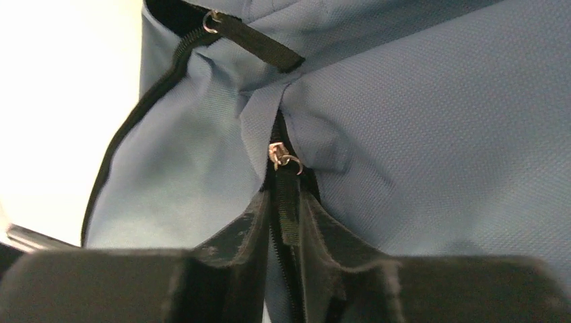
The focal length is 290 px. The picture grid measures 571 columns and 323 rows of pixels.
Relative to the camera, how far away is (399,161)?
10.8 cm

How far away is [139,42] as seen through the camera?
0.258 metres

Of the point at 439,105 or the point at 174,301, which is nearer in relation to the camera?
the point at 174,301

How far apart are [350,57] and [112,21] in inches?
10.03

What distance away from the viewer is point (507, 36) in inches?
3.46

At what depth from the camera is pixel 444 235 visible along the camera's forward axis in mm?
111

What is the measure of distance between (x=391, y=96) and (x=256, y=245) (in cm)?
7.0

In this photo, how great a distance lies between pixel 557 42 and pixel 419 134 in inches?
1.72

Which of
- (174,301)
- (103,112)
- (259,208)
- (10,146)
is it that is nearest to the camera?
(174,301)

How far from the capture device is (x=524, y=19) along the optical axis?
86 mm

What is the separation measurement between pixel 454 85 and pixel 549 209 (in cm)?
4.9

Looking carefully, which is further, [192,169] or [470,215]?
[192,169]

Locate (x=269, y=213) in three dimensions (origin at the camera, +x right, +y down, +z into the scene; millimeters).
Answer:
(-8, 22, 124)

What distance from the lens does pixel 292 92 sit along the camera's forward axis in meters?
0.130

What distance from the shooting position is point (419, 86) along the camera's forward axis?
0.100 meters

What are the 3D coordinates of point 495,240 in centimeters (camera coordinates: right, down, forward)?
(7.4, 2.8, 10.2)

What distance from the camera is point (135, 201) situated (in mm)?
189

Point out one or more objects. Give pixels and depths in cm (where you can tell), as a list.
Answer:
- metal ring [205,25]
- metal slider [277,154]: 13.0 cm
- black zipper pull strap [288,215]: 13.2 cm
